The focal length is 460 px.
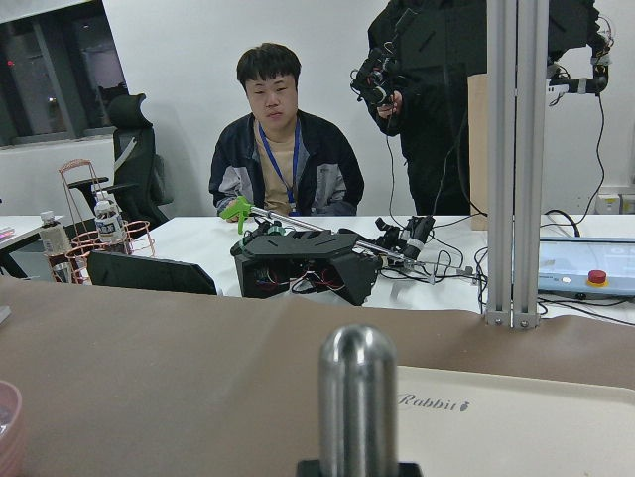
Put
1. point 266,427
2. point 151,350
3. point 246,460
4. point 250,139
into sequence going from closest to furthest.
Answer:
point 246,460 < point 266,427 < point 151,350 < point 250,139

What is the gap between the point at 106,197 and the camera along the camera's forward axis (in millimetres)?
1254

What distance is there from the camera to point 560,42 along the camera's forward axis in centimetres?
100.6

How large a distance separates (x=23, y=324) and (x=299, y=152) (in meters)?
0.956

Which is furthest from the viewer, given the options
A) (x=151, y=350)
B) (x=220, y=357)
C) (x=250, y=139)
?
(x=250, y=139)

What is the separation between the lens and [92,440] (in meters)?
0.555

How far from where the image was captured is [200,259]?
130.3cm

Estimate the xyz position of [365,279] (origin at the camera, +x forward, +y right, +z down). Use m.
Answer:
(0.950, 0.097, 0.088)

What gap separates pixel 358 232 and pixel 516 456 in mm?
908

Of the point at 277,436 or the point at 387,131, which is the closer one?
the point at 277,436

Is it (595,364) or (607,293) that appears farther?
(607,293)

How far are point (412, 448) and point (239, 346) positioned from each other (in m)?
0.315

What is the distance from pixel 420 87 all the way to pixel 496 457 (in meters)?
1.237

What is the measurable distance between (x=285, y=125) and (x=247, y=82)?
178mm

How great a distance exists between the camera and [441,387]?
21.69 inches

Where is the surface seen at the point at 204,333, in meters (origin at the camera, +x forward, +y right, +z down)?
(0.745, -0.185, 0.156)

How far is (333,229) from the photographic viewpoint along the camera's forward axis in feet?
4.478

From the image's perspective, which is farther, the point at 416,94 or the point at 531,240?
the point at 416,94

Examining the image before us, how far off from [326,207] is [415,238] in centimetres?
59.3

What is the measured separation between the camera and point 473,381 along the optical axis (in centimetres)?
54.7

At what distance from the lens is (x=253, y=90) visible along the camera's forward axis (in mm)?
1413

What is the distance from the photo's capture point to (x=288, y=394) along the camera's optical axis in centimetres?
58.2

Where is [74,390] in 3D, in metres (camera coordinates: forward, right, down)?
(0.654, -0.348, 0.218)
